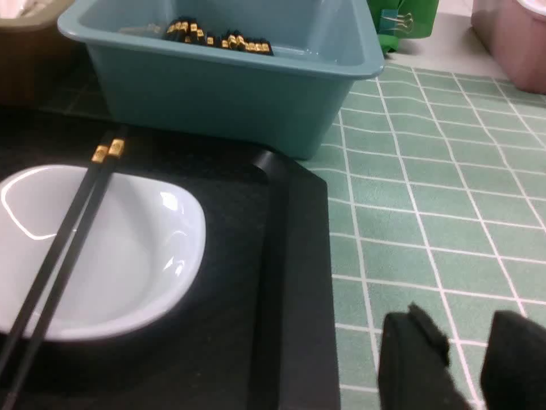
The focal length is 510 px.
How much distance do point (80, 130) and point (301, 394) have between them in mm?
282

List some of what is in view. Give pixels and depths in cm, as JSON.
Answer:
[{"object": "pink bin", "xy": [542, 52], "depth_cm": 56.5}]

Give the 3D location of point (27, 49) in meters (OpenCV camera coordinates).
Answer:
(-0.178, -0.112, 0.374)

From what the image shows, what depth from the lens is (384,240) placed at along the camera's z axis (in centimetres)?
35.5

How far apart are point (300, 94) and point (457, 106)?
0.249 metres

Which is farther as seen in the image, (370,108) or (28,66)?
(370,108)

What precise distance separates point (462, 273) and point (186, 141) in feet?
0.728

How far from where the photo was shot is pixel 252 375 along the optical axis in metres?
0.249

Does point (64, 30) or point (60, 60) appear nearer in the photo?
point (64, 30)

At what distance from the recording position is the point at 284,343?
0.232 metres

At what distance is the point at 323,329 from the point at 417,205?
185mm

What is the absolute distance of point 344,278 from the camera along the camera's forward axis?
1.049 feet

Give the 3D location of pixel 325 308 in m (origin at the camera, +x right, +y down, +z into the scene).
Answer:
(0.026, 0.050, 0.252)

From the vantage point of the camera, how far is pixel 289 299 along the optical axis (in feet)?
0.828

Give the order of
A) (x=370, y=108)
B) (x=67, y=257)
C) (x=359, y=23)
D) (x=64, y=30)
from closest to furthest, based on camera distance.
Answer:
(x=67, y=257) → (x=64, y=30) → (x=359, y=23) → (x=370, y=108)

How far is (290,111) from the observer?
389mm

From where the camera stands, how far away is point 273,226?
1.059 ft

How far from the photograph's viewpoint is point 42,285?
0.260 metres
